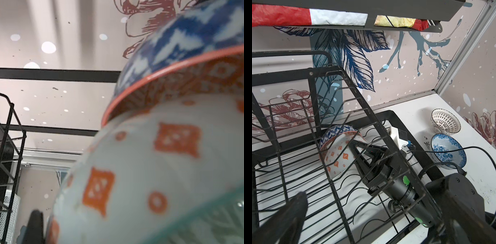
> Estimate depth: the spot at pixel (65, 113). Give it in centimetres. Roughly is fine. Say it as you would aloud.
Fifty centimetres
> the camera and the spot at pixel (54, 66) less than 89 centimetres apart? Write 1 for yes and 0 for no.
1
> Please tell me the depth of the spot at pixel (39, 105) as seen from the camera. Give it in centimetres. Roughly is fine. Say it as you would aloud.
Forty-eight centimetres
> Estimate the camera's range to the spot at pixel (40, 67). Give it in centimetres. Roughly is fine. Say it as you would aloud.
Thirty-seven centimetres
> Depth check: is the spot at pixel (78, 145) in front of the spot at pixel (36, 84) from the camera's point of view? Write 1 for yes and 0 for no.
0
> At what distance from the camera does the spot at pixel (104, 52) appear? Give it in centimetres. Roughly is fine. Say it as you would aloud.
Thirty-five centimetres
